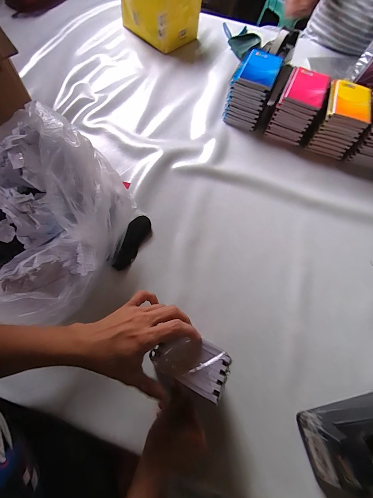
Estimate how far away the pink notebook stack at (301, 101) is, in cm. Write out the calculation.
Edges: (315, 72), (282, 141)
Actual span ≈ 19.9 cm
Apparent span = sqrt((315 - 282)^2 + (141 - 72)^2) = 76 px
Focal length ≈ 240 px
Depth = focal length * actual span / apparent span = 240 * 19.9 / 76 = 62.8 cm
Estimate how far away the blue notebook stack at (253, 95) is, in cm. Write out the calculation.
Edges: (265, 51), (234, 127)
Actual span ≈ 21.7 cm
Apparent span = sqrt((265 - 234)^2 + (127 - 51)^2) = 82 px
Depth = focal length * actual span / apparent span = 240 * 21.7 / 82 = 63.5 cm
